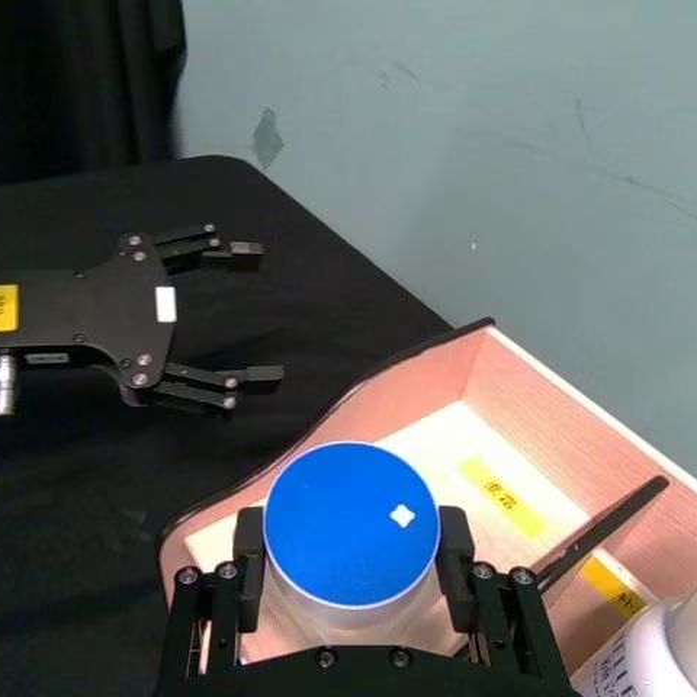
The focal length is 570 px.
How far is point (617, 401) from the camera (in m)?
0.415
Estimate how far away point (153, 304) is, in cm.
28.2
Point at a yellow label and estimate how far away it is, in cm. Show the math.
Pixel: (475, 468)
Endpoints: (465, 461), (540, 534)
Size in pixels = √((540 − 465)² + (534 − 461)²) = 105 px
Actual size ≈ 4.9 cm
Depth = focal length × actual size / size in pixels = 570 × 4.9 / 105 = 26.6 cm
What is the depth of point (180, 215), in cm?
62.8
